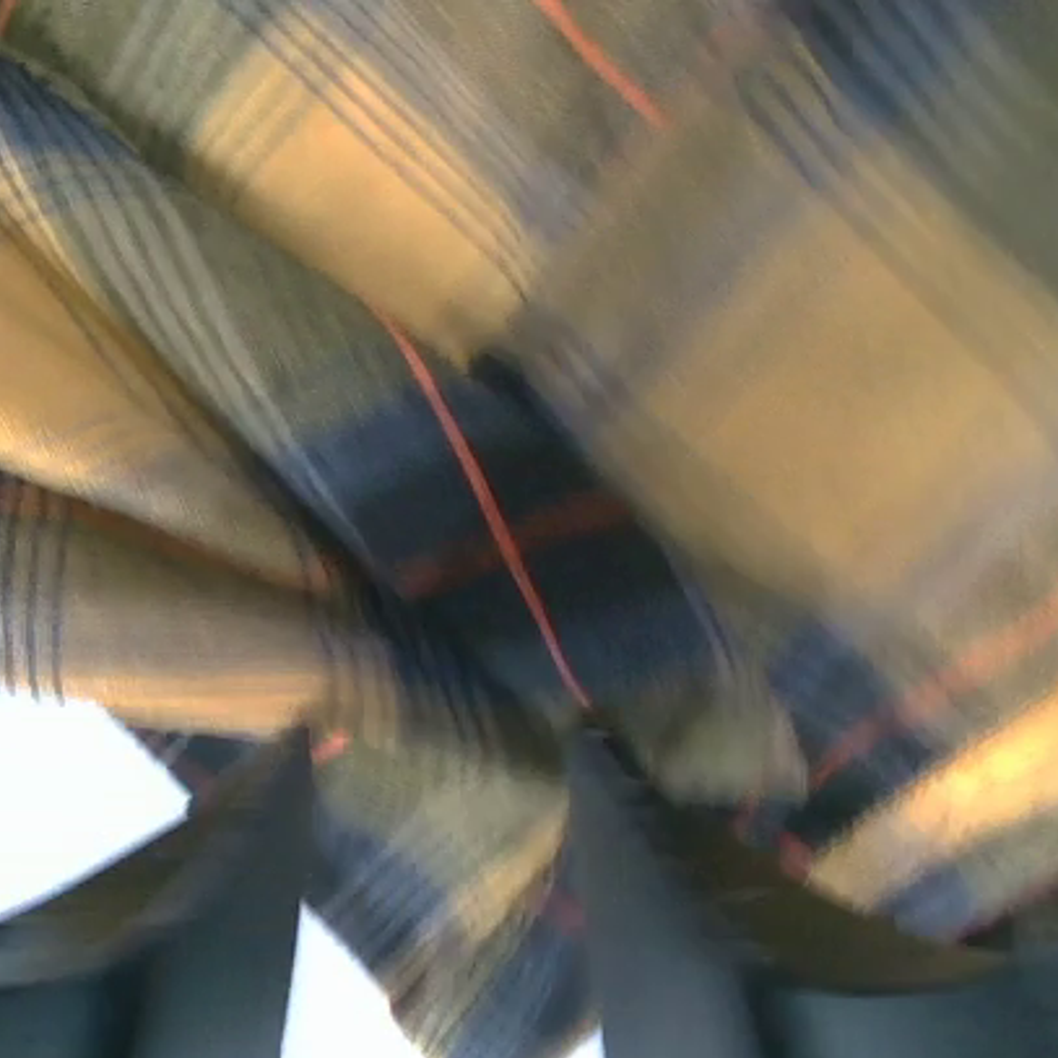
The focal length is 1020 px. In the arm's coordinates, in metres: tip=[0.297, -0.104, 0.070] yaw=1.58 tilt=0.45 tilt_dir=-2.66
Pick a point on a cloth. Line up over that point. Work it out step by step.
Cloth: at (757, 383)
Spot straight below the gripper: (488, 608)
Error right in the picture ≈ 0.041 m
Error up in the picture ≈ 0.040 m
Picture right, in the arm's axes = (cos(yaw), sin(yaw)) = (cos(1.58), sin(1.58)) = (-0.009, 1.000)
Picture up, in the arm's axes = (-sin(yaw), cos(yaw)) = (-1.000, -0.009)
Move = error right × picture right + error up × picture up = 0.041 × (-0.009, 1.000) + 0.040 × (-1.000, -0.009) = (-0.040, 0.041) m
New position = tip + move = (0.297, -0.104) + (-0.040, 0.041) = (0.257, -0.063) m
Length of the move = √((-0.040)² + 0.041²) = 0.057 m
Already lined up (within 0.02 m)? 0.057 ≥ 0.02, so no
